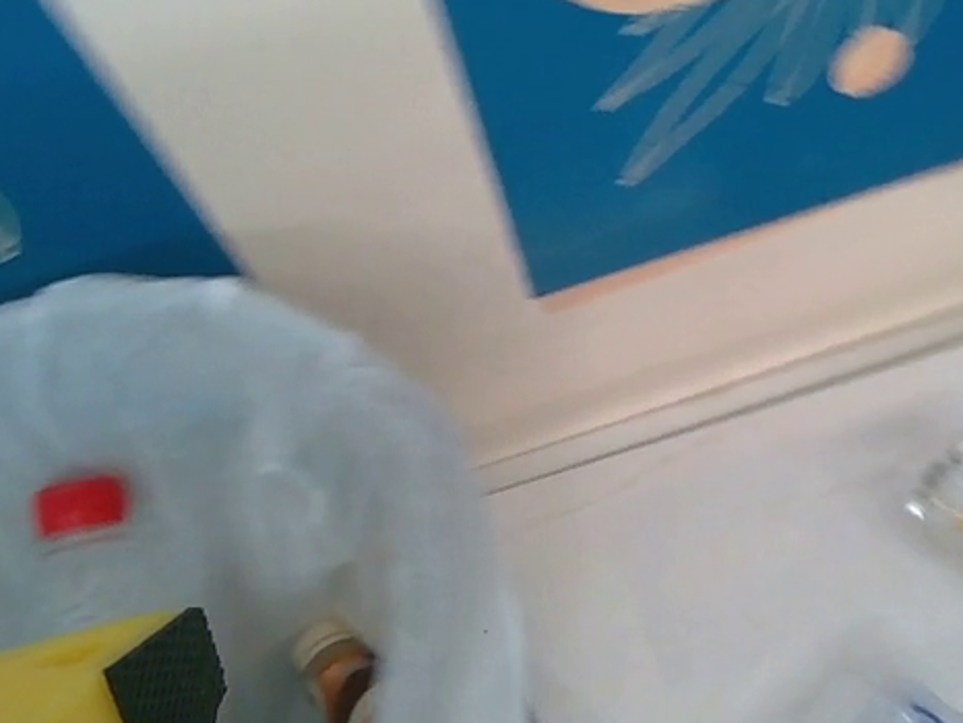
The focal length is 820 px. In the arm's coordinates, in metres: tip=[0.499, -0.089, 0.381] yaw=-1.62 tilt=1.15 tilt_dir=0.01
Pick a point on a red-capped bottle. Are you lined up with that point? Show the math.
Red-capped bottle: pixel (85, 507)
Spot straight below the gripper: below the picture
Error right in the picture ≈ -0.224 m
Error up in the picture ≈ 0.120 m
Picture right, in the arm's axes = (cos(yaw), sin(yaw)) = (cos(-1.62), sin(-1.62)) = (-0.049, -0.999)
Picture up, in the arm's axes = (-sin(yaw), cos(yaw)) = (0.999, -0.049)
Move = error right * picture right + error up * picture up = -0.224 * (-0.049, -0.999) + 0.120 * (0.999, -0.049) = (0.131, 0.218) m
Goal = tip + move = (0.499, -0.089) + (0.131, 0.218) = (0.630, 0.129) m
Length of the move = sqrt(0.131^2 + 0.218^2) = 0.254 m
Lined up (within 0.02 m)? 0.254 >= 0.02, so no
